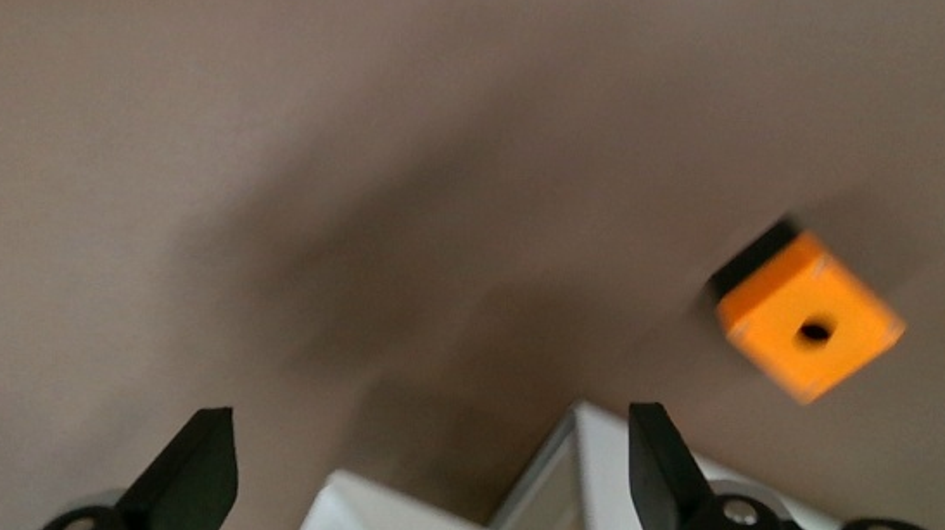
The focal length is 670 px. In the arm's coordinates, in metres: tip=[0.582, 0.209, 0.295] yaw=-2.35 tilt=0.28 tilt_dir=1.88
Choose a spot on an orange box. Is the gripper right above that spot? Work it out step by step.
Orange box: pixel (797, 313)
Spot straight below the gripper: (516, 102)
Gap right in the picture ≈ 0.178 m
Gap up in the picture ≈ -0.114 m
Picture right, in the arm's axes = (cos(yaw), sin(yaw)) = (cos(-2.35), sin(-2.35)) = (-0.703, -0.711)
Picture up, in the arm's axes = (-sin(yaw), cos(yaw)) = (0.711, -0.703)
Move = gap right * picture right + gap up * picture up = 0.178 * (-0.703, -0.711) + (-0.114) * (0.711, -0.703) = (-0.206, -0.046) m
New position = tip + move = (0.582, 0.209) + (-0.206, -0.046) = (0.376, 0.163) m
Distance to move = sqrt((-0.206)^2 + (-0.046)^2) = 0.211 m
Lined up (within 0.02 m)? 0.211 >= 0.02, so no
